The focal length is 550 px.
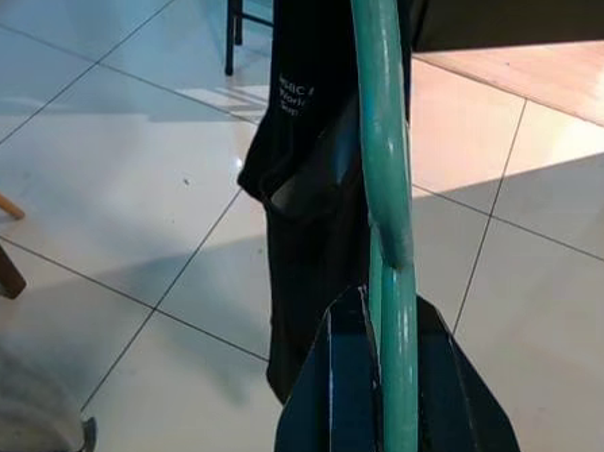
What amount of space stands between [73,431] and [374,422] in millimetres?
578

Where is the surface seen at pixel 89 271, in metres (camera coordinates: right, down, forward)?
(-0.412, 0.088, 1.072)

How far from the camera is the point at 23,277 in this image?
106.4 cm

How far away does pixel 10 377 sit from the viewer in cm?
46.6

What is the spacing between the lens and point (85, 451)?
1.950 feet

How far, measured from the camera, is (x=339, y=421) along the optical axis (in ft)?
0.22

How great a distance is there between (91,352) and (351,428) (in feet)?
3.32

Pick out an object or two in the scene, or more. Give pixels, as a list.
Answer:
- teal hanger (372, 74)

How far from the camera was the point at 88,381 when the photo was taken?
95.3cm

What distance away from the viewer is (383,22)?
6.3 centimetres

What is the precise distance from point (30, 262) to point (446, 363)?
1.15m

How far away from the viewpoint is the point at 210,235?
3.760ft

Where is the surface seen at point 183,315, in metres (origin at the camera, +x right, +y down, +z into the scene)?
(-0.225, 0.167, 1.035)

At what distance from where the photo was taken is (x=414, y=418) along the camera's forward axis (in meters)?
0.07
